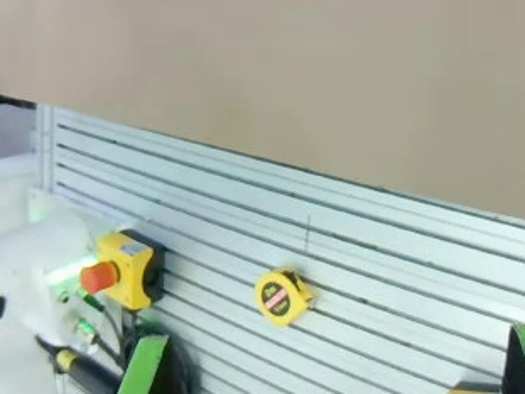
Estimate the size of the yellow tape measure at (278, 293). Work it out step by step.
Physical size ≈ 5.7 cm
Edge pixels: (265, 276), (297, 317)
Size in the image = √((297 - 265)² + (317 - 276)²) = 52 px
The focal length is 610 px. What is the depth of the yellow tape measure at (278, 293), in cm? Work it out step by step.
Distance from the camera = focal length × physical size / size in the image = 610 × 5.7 / 52 = 66.9 cm
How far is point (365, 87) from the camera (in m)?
0.426
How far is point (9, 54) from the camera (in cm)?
67.2
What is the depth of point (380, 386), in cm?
62.7
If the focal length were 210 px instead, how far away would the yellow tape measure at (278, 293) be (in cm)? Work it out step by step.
Distance from the camera = focal length × physical size / size in the image = 210 × 5.7 / 52 = 23.0 cm
